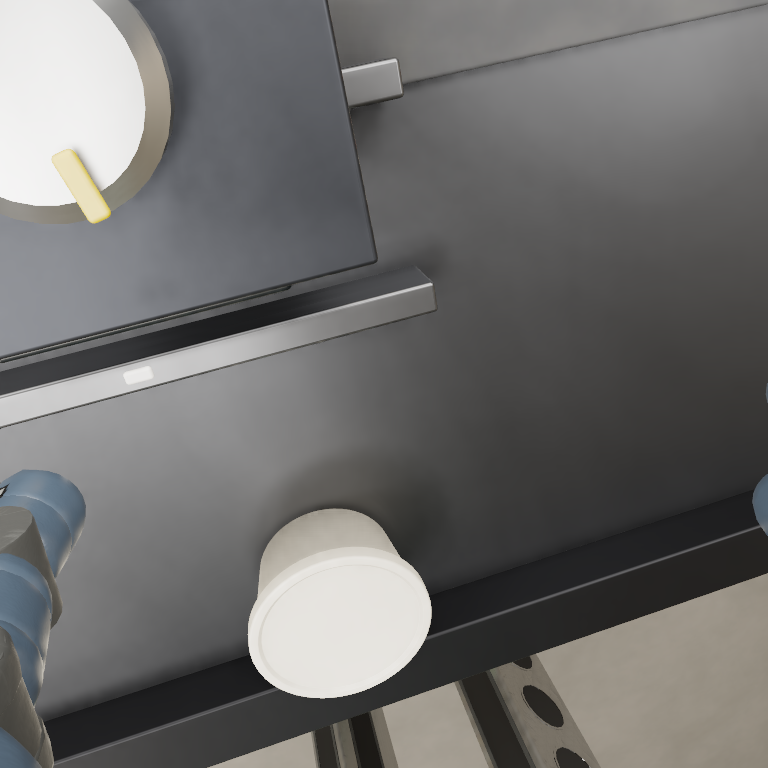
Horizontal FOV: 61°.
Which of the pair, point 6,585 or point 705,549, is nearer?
point 6,585

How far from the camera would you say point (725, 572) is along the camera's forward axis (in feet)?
1.523

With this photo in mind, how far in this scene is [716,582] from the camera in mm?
466

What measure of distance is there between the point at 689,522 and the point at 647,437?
80 mm

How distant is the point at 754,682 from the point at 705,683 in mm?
202

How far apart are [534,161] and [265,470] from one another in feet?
0.742

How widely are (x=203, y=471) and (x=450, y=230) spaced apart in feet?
0.630

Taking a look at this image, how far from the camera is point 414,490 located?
0.413 meters

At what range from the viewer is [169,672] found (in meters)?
0.428

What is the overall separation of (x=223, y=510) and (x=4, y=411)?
13.4 centimetres

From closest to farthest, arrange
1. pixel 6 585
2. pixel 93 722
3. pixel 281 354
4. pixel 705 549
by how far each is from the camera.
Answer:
pixel 6 585
pixel 281 354
pixel 93 722
pixel 705 549

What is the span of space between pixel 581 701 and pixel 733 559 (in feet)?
5.691

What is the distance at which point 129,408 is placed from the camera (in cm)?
34.6

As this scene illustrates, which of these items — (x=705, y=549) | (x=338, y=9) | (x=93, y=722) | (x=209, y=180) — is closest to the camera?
(x=209, y=180)

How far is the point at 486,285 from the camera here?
1.198ft

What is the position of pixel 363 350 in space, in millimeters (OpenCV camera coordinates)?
(-11, -19, 364)

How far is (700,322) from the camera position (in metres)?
0.411

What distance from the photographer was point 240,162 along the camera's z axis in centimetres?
19.6

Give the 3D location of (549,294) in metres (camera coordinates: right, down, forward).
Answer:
(0.095, -0.052, 0.377)

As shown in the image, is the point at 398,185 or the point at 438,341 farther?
the point at 438,341

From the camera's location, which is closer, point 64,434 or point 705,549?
point 64,434

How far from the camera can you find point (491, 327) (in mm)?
377

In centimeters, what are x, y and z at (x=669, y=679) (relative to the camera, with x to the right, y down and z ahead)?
(87.6, 90.7, 200.7)
